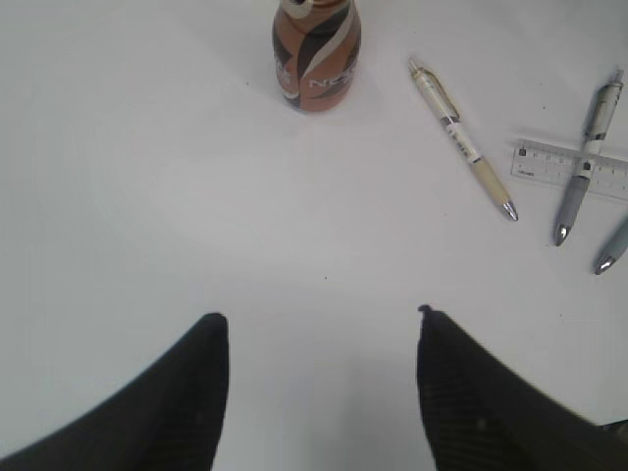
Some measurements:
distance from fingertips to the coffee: 20.8 centimetres
